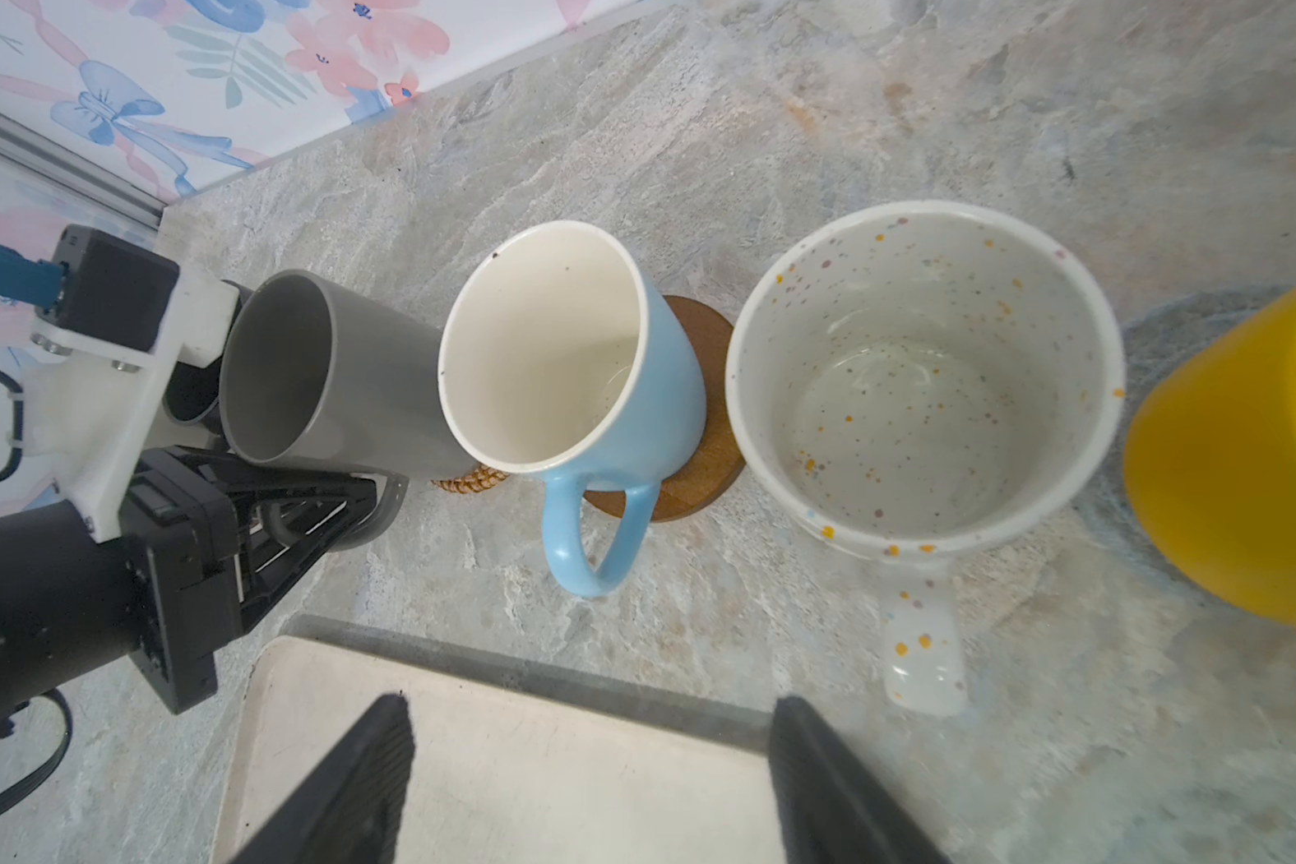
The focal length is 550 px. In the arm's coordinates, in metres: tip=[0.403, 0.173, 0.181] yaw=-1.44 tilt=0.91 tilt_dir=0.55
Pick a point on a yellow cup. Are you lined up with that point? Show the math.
Yellow cup: at (1225, 481)
Going straight down, the gripper lands at: (767, 661)
Error right in the image ≈ 0.124 m
Error up in the image ≈ 0.043 m
Image right, in the arm's axes = (cos(yaw), sin(yaw)) = (cos(-1.44), sin(-1.44)) = (0.130, -0.991)
Image up, in the arm's axes = (-sin(yaw), cos(yaw)) = (0.991, 0.130)
Move = error right · image right + error up · image up = 0.124 · (0.130, -0.991) + 0.043 · (0.991, 0.130) = (0.059, -0.117) m
Goal = tip + move = (0.403, 0.173) + (0.059, -0.117) = (0.462, 0.056) m
Length of the move = √(0.059² + (-0.117)²) = 0.131 m
Lined up (within 0.02 m)? 0.131 ≥ 0.02, so no
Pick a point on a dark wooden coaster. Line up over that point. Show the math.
Dark wooden coaster: at (705, 478)
Going straight down, the gripper lands at: (767, 661)
Error right in the image ≈ -0.017 m
Error up in the image ≈ 0.073 m
Image right, in the arm's axes = (cos(yaw), sin(yaw)) = (cos(-1.44), sin(-1.44)) = (0.130, -0.991)
Image up, in the arm's axes = (-sin(yaw), cos(yaw)) = (0.991, 0.130)
Move = error right · image right + error up · image up = -0.017 · (0.130, -0.991) + 0.073 · (0.991, 0.130) = (0.070, 0.026) m
Goal = tip + move = (0.403, 0.173) + (0.070, 0.026) = (0.473, 0.199) m
Length of the move = √(0.070² + 0.026²) = 0.075 m
Lined up before the move (within 0.02 m)? 0.075 ≥ 0.02, so no
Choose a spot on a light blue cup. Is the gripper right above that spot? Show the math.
Light blue cup: at (524, 385)
Going straight down, the gripper lands at: (767, 661)
Error right in the image ≈ -0.072 m
Error up in the image ≈ 0.103 m
Image right, in the arm's axes = (cos(yaw), sin(yaw)) = (cos(-1.44), sin(-1.44)) = (0.130, -0.991)
Image up, in the arm's axes = (-sin(yaw), cos(yaw)) = (0.991, 0.130)
Move = error right · image right + error up · image up = -0.072 · (0.130, -0.991) + 0.103 · (0.991, 0.130) = (0.093, 0.085) m
Goal = tip + move = (0.403, 0.173) + (0.093, 0.085) = (0.496, 0.258) m
Length of the move = √(0.093² + 0.085²) = 0.126 m
Lined up (within 0.02 m)? 0.126 ≥ 0.02, so no
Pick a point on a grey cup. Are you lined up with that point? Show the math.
Grey cup: at (331, 364)
Going straight down, the gripper lands at: (767, 661)
Error right in the image ≈ -0.128 m
Error up in the image ≈ 0.105 m
Image right, in the arm's axes = (cos(yaw), sin(yaw)) = (cos(-1.44), sin(-1.44)) = (0.130, -0.991)
Image up, in the arm's axes = (-sin(yaw), cos(yaw)) = (0.991, 0.130)
Move = error right · image right + error up · image up = -0.128 · (0.130, -0.991) + 0.105 · (0.991, 0.130) = (0.087, 0.140) m
Goal = tip + move = (0.403, 0.173) + (0.087, 0.140) = (0.490, 0.313) m
Length of the move = √(0.087² + 0.140²) = 0.165 m
Lined up (within 0.02 m)? 0.165 ≥ 0.02, so no
